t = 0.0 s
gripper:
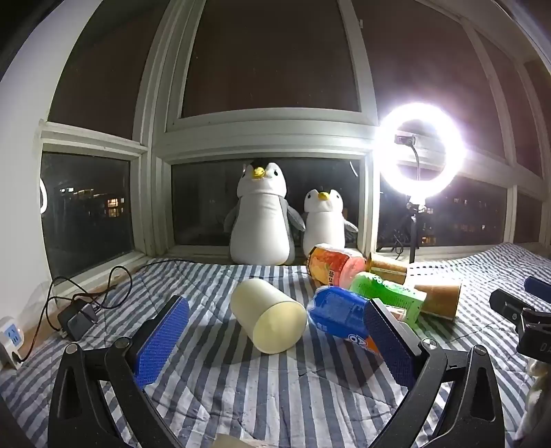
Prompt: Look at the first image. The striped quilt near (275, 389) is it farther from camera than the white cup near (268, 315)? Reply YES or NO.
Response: NO.

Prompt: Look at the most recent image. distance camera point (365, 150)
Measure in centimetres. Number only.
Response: 55.1

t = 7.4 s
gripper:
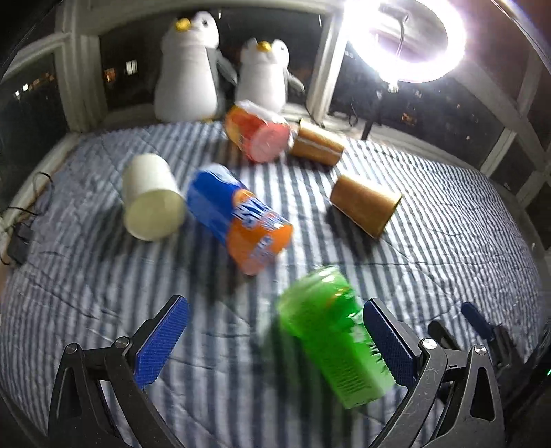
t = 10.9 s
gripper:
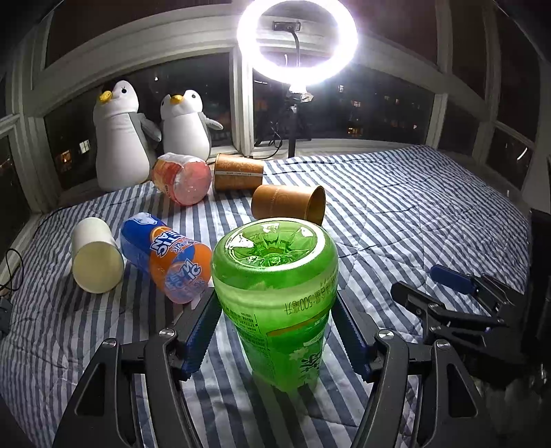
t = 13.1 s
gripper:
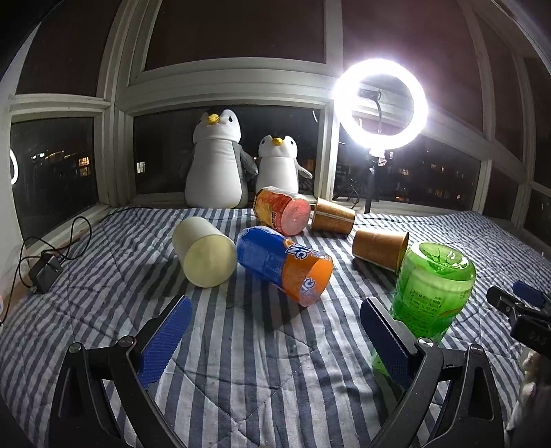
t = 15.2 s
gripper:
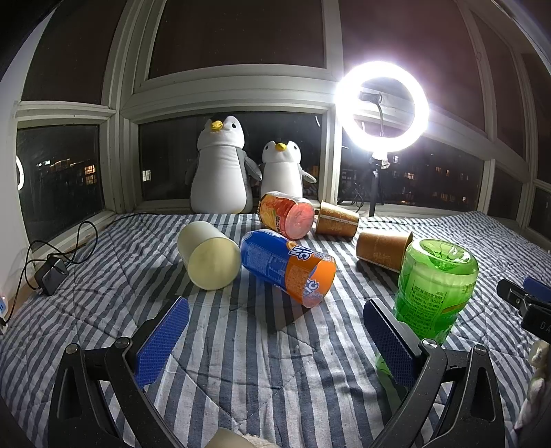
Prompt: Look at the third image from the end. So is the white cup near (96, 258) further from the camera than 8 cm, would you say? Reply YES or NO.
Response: YES.

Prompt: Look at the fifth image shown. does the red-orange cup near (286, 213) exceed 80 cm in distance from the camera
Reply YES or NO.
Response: NO.

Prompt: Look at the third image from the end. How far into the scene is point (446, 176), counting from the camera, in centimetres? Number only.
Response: 45.4

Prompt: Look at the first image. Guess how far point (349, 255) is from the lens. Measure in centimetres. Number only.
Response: 36.6

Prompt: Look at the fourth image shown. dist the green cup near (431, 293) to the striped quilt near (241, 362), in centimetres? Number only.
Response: 16.3

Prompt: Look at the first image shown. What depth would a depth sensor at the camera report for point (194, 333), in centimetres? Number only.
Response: 25.8

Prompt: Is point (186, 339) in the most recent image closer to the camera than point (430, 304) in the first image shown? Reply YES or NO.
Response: YES.

